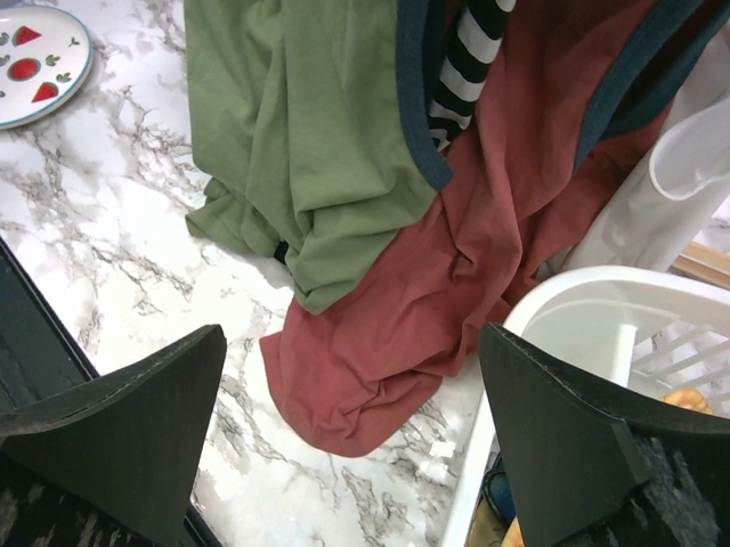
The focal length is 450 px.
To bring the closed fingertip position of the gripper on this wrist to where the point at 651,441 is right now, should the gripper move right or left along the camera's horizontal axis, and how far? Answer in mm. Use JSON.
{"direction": "right", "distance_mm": 44}

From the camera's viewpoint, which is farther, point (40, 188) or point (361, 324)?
point (40, 188)

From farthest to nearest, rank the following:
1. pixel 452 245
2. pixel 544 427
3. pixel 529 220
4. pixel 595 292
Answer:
pixel 452 245
pixel 529 220
pixel 595 292
pixel 544 427

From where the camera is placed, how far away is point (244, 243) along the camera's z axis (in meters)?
0.45

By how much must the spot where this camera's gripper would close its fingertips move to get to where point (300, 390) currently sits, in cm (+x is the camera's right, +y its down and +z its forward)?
(-5.5, 8.4, 25.6)

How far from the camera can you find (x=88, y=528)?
78 millimetres

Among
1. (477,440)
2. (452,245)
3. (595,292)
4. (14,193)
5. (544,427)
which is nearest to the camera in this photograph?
(544,427)

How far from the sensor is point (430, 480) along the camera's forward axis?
39.2 cm

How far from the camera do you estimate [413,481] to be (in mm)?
391

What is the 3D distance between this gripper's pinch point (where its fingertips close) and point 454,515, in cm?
15.1

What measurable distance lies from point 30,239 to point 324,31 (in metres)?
0.40

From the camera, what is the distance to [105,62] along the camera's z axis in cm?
58.7

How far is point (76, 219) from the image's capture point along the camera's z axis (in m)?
0.49

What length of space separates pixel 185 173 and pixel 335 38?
29.3 cm

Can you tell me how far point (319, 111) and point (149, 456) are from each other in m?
0.29

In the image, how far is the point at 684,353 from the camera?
1.172 feet

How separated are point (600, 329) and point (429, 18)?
25.4cm

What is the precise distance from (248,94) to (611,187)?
0.946 feet

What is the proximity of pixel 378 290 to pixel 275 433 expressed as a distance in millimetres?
161

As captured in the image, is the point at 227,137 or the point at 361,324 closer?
the point at 227,137

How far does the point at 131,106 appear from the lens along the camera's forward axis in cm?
55.7

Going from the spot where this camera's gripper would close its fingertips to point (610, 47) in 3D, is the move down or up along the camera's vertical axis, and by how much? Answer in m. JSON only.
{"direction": "up", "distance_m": 0.134}

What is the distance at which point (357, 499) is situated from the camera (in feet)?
1.26

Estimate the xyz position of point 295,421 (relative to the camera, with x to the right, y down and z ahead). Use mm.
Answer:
(-65, 130, 401)

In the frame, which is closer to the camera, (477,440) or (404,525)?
(477,440)

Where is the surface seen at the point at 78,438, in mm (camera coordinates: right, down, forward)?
(-49, 27, 75)

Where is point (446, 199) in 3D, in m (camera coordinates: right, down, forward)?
(0.064, -0.062, 0.369)
